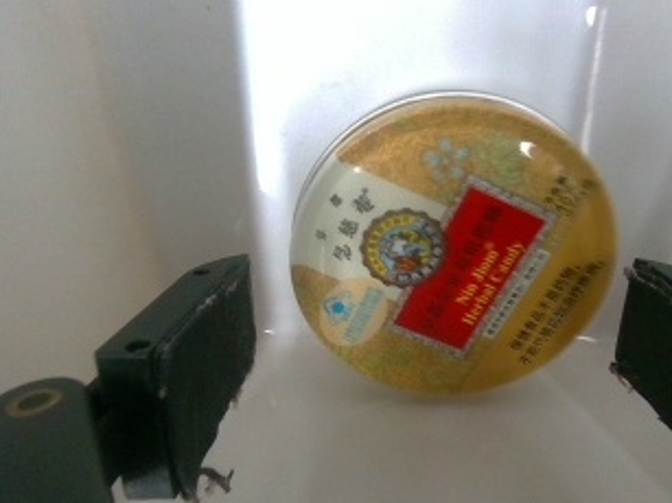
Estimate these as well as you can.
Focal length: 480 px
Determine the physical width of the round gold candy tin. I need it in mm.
67
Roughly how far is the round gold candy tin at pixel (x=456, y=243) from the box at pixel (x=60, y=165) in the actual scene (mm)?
103
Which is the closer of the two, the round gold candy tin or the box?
round gold candy tin
